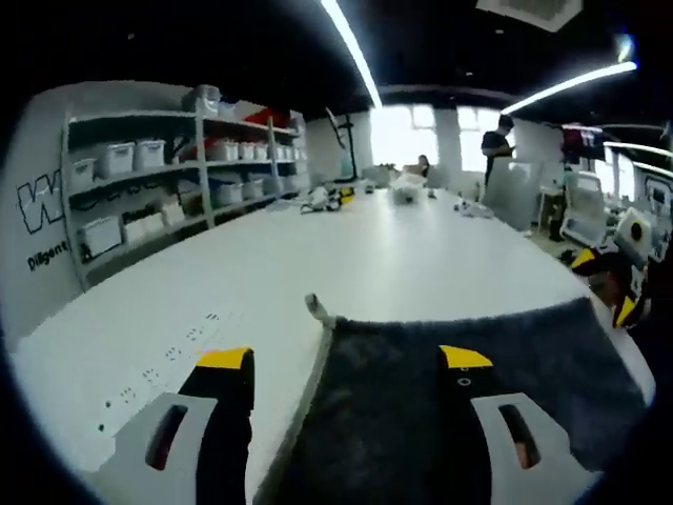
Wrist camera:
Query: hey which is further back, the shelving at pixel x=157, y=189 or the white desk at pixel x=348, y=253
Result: the shelving
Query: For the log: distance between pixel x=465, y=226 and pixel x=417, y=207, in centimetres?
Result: around 33.2 cm
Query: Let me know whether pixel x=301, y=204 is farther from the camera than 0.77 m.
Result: yes
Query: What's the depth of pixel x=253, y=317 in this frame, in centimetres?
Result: around 25.7 cm
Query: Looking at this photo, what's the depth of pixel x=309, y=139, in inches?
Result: around 213.6 in
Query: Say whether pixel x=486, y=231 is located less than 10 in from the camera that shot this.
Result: no
